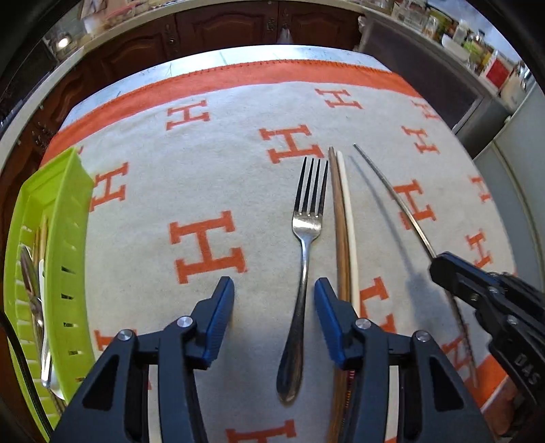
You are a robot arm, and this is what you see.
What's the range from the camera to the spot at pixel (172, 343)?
approx. 6 centimetres
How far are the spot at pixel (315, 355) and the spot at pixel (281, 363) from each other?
approx. 2 centimetres
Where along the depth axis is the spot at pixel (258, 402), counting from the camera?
approx. 10 centimetres
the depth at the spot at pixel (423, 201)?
approx. 16 centimetres
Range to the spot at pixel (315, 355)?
approx. 11 centimetres
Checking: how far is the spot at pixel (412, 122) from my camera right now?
approx. 21 centimetres
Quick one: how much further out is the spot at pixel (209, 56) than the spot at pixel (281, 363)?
approx. 14 centimetres
